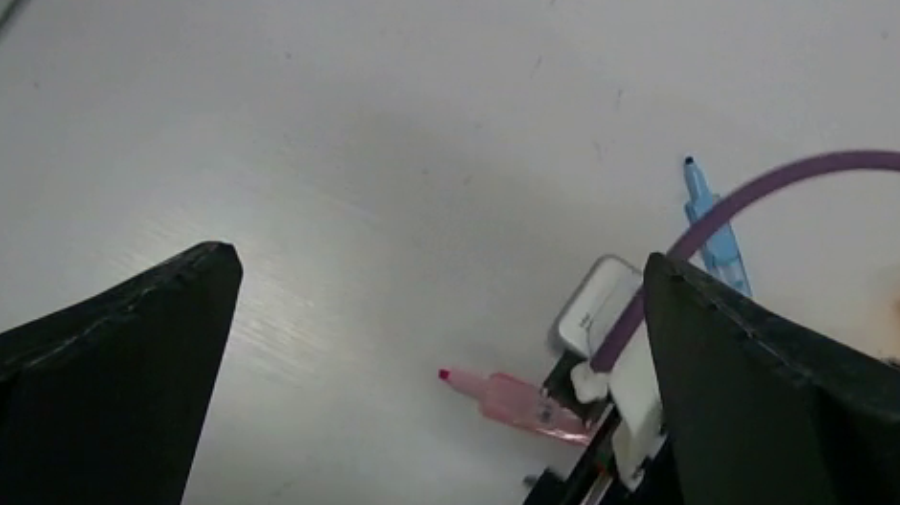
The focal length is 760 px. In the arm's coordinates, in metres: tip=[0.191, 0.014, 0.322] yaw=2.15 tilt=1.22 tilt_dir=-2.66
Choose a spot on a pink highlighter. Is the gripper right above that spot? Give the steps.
Pink highlighter: at (512, 402)
Spot straight below the gripper: (310, 375)
Gap right in the image ≈ 0.121 m
Gap up in the image ≈ -0.014 m
Image right, in the arm's axes = (cos(yaw), sin(yaw)) = (cos(2.15), sin(2.15)) = (-0.547, 0.837)
Image up, in the arm's axes = (-sin(yaw), cos(yaw)) = (-0.837, -0.547)
Move = gap right · image right + gap up · image up = 0.121 · (-0.547, 0.837) + (-0.014) · (-0.837, -0.547) = (-0.054, 0.109) m
Target = tip + move = (0.191, 0.014) + (-0.054, 0.109) = (0.137, 0.123) m
Length of the move = √((-0.054)² + 0.109²) = 0.122 m
Lined up (within 0.02 m)? 0.122 ≥ 0.02, so no
